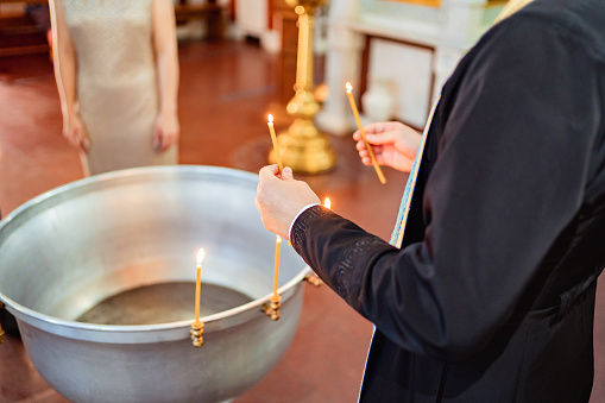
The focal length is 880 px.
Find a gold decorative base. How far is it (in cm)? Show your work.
Position in the image: (304, 149)
Edge pixels: (277, 137), (334, 163)
Size in pixels = √((334 − 277)² + (163 − 137)²) = 63 px
Physical size ≈ 25.2 cm
Depth = focal length × physical size / size in pixels = 880 × 25.2 / 63 = 352.0 cm
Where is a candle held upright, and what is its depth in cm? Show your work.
Position in the image: (364, 133)
Edge pixels: (346, 84), (383, 183)
Size in pixels = √((383 − 346)² + (183 − 84)²) = 106 px
Physical size ≈ 15.5 cm
Depth = focal length × physical size / size in pixels = 880 × 15.5 / 106 = 128.7 cm
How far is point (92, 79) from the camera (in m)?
2.086
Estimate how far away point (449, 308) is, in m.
0.847
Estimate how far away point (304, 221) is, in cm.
98.7
